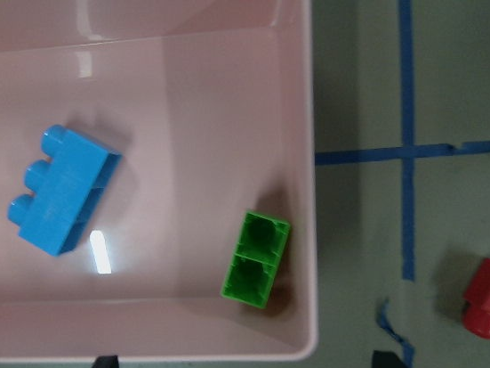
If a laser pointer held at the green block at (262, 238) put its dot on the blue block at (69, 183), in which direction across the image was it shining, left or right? left
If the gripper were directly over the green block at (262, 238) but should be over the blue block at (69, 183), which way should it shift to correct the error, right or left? left
